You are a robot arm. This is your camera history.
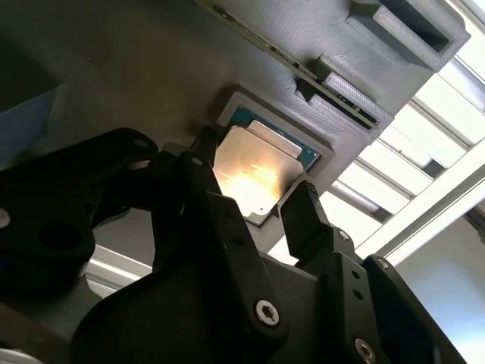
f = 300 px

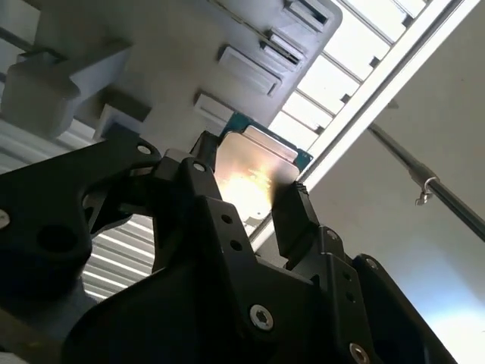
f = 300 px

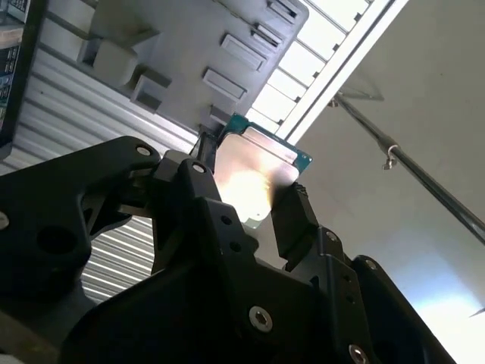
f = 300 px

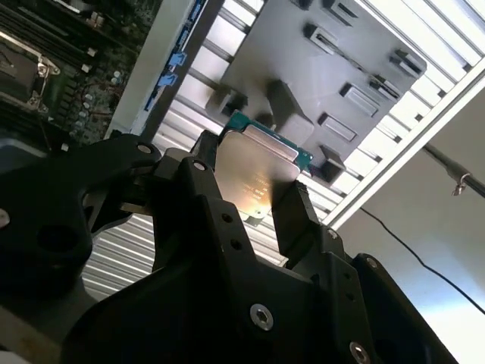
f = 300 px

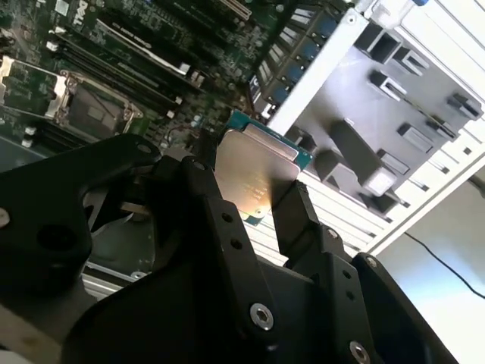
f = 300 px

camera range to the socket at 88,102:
0.370 m
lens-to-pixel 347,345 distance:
0.067 m
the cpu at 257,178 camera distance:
0.146 m
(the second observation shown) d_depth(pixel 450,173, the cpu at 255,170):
1.205 m
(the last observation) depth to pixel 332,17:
0.223 m
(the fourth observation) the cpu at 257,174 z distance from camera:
0.145 m
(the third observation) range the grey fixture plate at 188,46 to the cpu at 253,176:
0.288 m
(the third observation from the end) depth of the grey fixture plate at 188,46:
0.370 m
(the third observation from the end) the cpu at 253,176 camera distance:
0.145 m
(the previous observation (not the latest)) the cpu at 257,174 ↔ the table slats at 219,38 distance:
0.280 m
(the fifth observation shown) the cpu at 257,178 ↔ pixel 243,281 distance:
0.082 m
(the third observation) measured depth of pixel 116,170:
0.090 m
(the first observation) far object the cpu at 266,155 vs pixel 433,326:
the cpu at 266,155
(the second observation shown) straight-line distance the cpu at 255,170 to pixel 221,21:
0.173 m
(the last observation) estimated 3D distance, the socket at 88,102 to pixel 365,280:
0.378 m
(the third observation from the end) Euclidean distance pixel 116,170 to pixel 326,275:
0.070 m
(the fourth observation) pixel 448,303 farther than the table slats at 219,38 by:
1.728 m
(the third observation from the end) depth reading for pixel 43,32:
0.361 m
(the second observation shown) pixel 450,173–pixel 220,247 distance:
1.587 m
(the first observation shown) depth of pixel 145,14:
0.123 m
